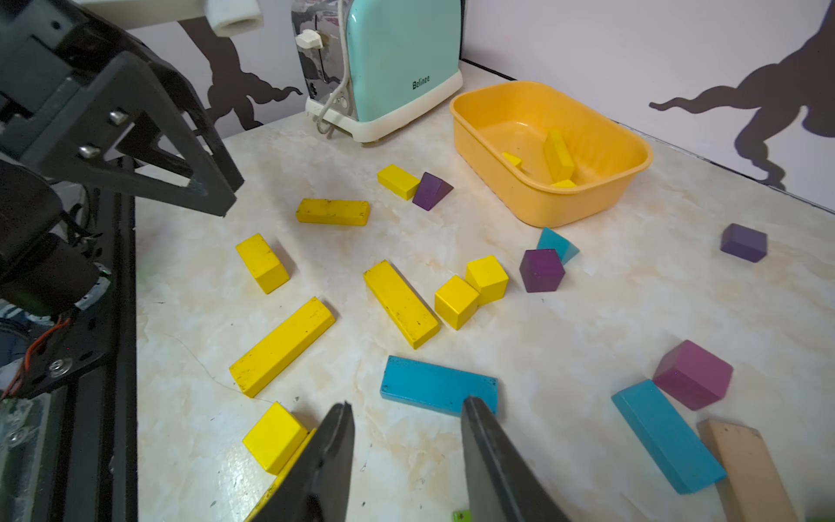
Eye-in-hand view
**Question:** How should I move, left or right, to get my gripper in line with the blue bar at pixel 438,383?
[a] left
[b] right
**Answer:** [b]

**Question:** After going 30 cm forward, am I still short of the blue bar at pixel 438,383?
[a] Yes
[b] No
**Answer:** [b]

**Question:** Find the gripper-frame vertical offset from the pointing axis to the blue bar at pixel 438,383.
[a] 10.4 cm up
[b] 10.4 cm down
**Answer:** [b]

